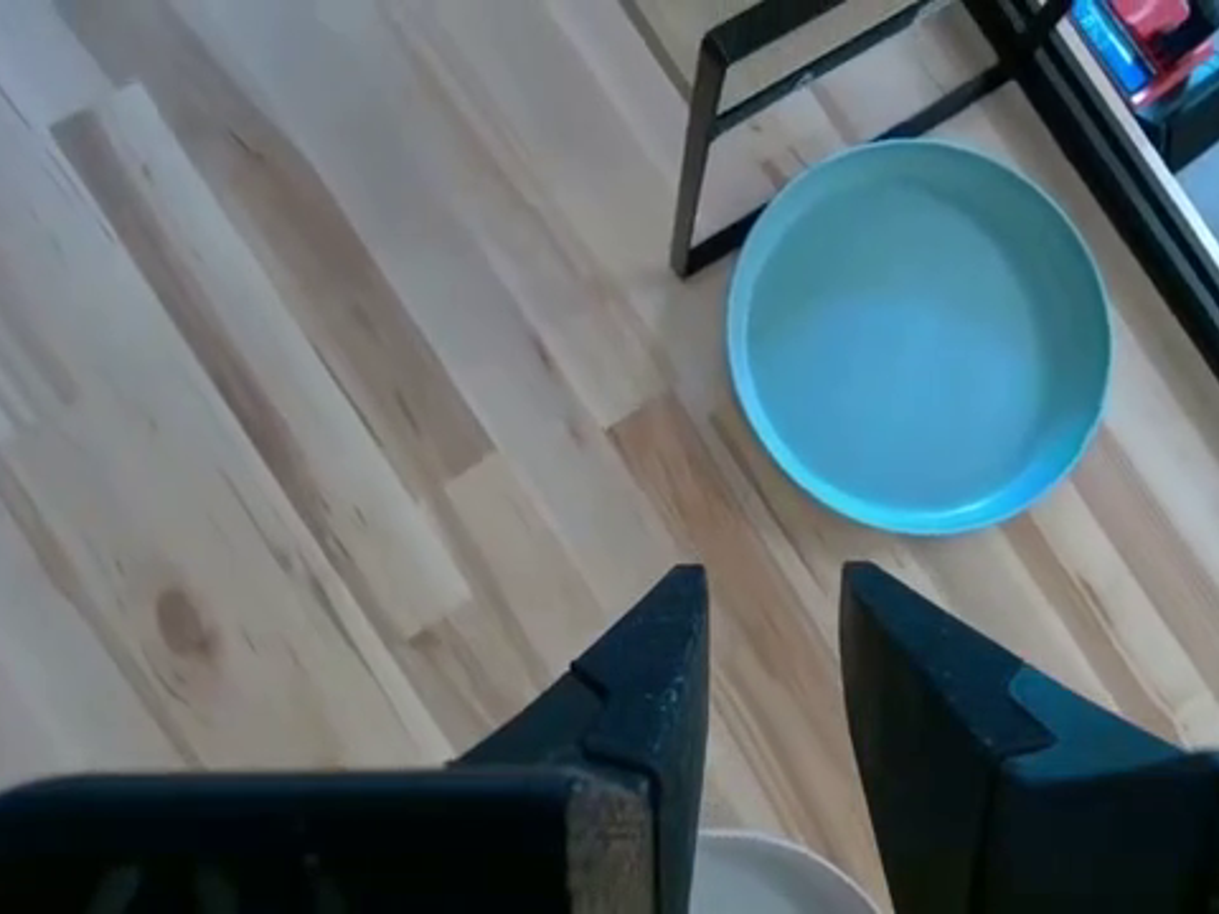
The pale grey-green plate at (920, 333) has a width of 18.7 cm.
